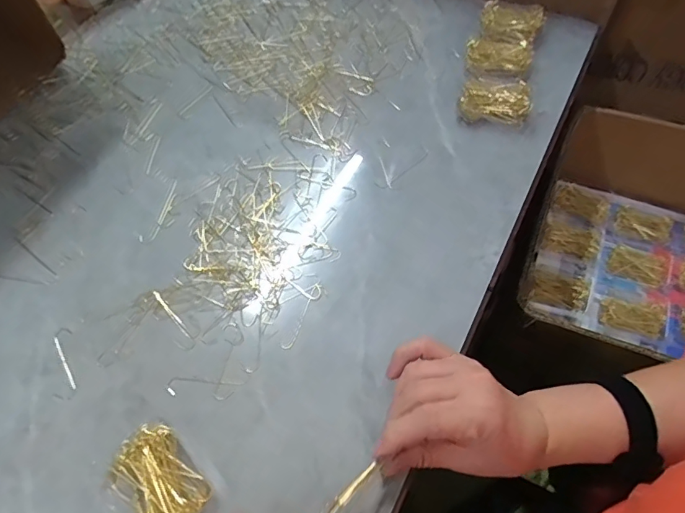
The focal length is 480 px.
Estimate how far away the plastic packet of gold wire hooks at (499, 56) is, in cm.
55.2
